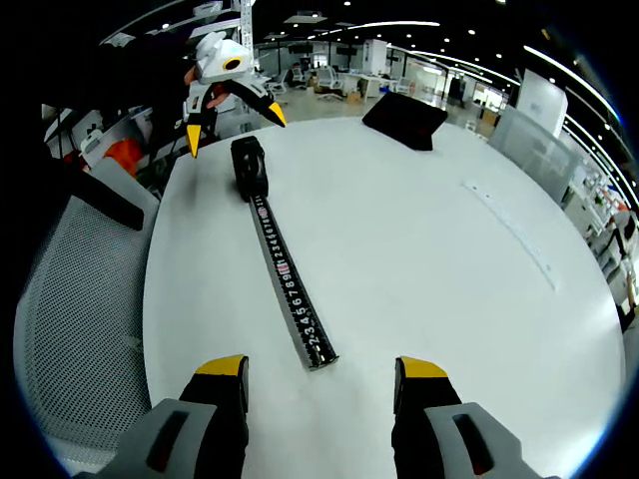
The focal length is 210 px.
Q: From the camera's point of view, which is nearer: the point at (343, 364) or the blade near (288, 284)?
(A) the blade near (288, 284)
(B) the point at (343, 364)
A: (B)
Q: Compute the norm of the vector from the blade near (288, 284) to the point at (343, 364).
(A) 5.3 cm
(B) 3.1 cm
(C) 15.7 cm
(D) 9.1 cm
A: (D)
Q: When you look at this photo, can you tell me which of the two, the point at (370, 390) or the point at (263, 318), is positioned farther away from the camera that took it?
(A) the point at (370, 390)
(B) the point at (263, 318)
A: (B)
Q: So how far is the point at (234, 228) from the point at (258, 295)?
(A) 11.2 cm
(B) 20.2 cm
A: (A)
Q: What is the distance between the camera and the point at (258, 295)?
(A) 20.4 cm
(B) 10.3 cm
(C) 79.7 cm
(D) 40.3 cm
A: (A)
Q: I'm trying to figure out if the point at (234, 228) or the point at (248, 336) is closer to the camera. Which?
(A) the point at (248, 336)
(B) the point at (234, 228)
A: (A)
Q: Compute the norm of the vector from the point at (370, 390) to the point at (263, 318).
(A) 5.4 cm
(B) 17.2 cm
(C) 8.0 cm
(D) 11.7 cm
A: (D)
Q: what is distance of the point at (332, 275) to the camera
(A) 13.8 cm
(B) 54.6 cm
(C) 21.8 cm
(D) 34.5 cm
A: (C)
